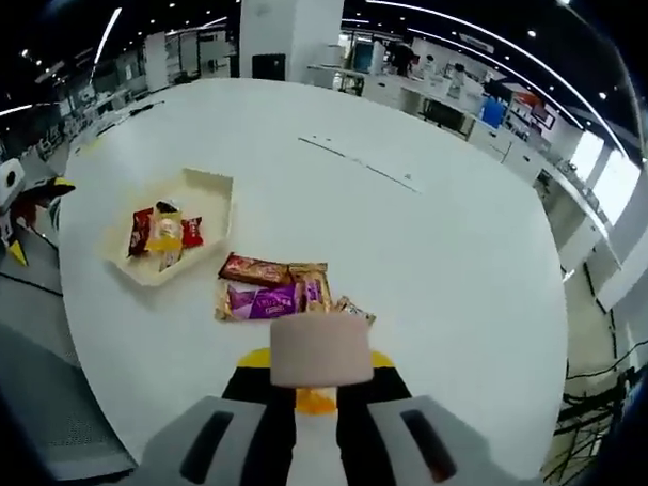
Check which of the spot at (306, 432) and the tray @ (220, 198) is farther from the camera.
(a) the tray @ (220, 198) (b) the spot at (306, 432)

(a)

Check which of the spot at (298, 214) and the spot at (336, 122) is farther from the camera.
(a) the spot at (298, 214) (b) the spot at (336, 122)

(b)

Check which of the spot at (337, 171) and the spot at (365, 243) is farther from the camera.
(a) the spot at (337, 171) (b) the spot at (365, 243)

(a)

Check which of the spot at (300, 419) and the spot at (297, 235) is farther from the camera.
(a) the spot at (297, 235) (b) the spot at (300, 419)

(a)

